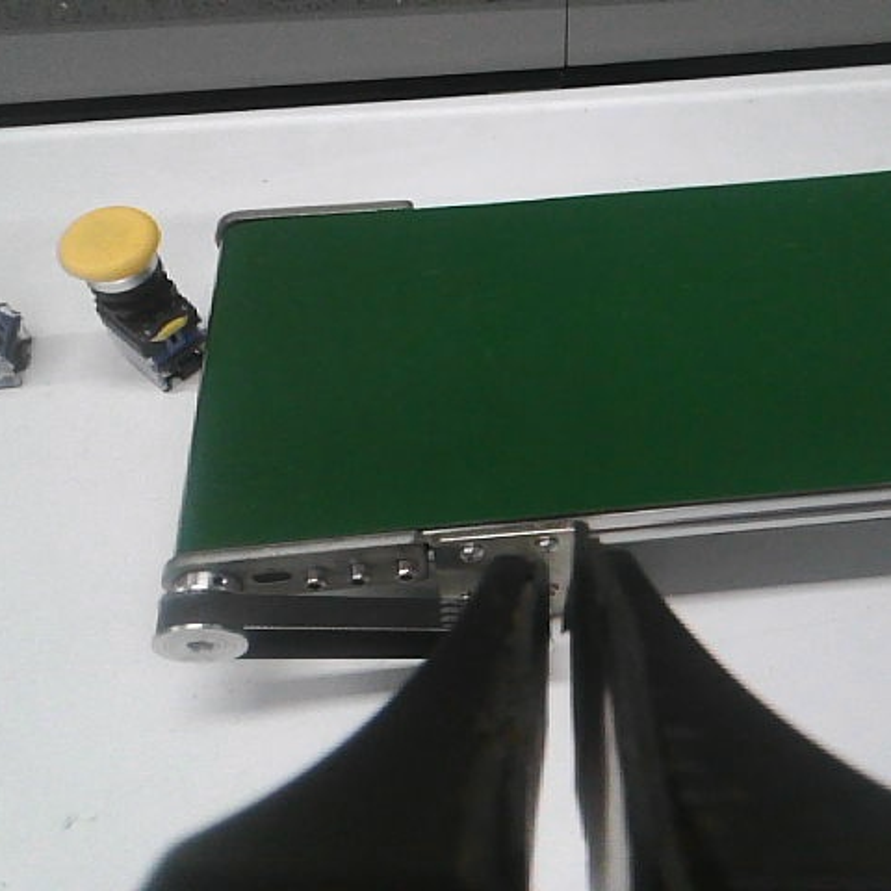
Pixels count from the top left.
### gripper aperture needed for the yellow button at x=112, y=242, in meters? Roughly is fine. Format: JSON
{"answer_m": 0.04}

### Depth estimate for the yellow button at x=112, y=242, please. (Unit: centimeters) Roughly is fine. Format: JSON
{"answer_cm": 36}

